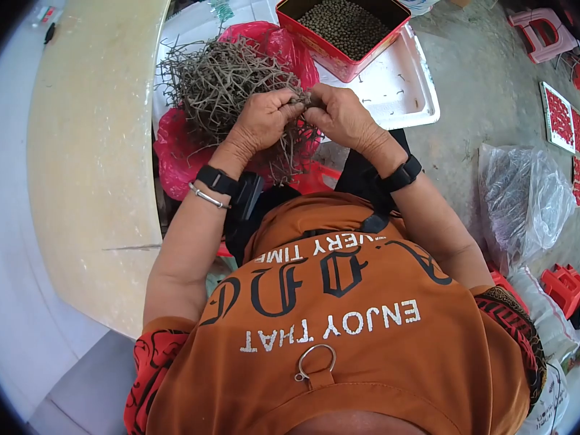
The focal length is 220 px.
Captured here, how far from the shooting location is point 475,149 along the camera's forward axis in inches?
30.10

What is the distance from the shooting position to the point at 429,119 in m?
0.338

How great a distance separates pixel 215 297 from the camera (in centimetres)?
20.0

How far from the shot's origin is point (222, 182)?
27.5 cm

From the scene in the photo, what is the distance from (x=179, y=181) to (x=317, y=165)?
0.523 meters

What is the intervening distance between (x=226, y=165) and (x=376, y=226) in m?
0.203

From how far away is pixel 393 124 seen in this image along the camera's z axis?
357 millimetres

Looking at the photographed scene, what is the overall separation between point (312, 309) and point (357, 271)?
0.049 metres

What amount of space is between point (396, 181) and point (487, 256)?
122.8 cm

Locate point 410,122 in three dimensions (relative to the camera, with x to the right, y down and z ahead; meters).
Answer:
(0.228, -0.183, 0.351)

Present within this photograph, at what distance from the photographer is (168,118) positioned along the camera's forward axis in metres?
0.391

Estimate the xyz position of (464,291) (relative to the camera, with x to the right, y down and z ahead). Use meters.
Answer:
(0.142, 0.060, 0.134)

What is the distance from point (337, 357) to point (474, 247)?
223 millimetres

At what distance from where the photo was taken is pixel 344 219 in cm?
27.5

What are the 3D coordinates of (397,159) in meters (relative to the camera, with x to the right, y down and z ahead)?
(0.131, -0.072, 0.245)

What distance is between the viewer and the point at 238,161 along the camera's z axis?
277mm

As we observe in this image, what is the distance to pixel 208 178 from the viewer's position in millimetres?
270

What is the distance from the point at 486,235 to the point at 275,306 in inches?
47.93
